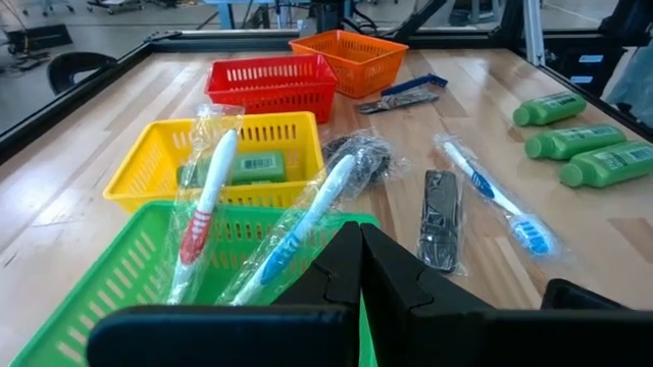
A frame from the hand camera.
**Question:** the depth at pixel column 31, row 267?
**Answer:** about 26.5 centimeters

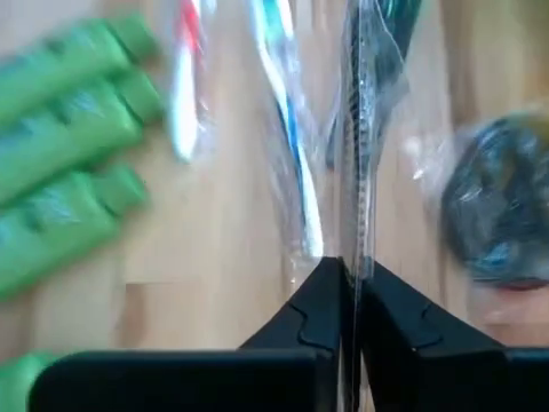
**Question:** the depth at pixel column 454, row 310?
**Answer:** about 17.4 centimeters

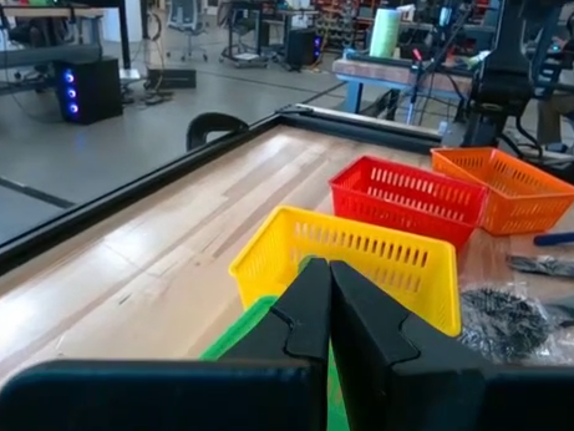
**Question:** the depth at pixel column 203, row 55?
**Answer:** about 512.9 centimeters

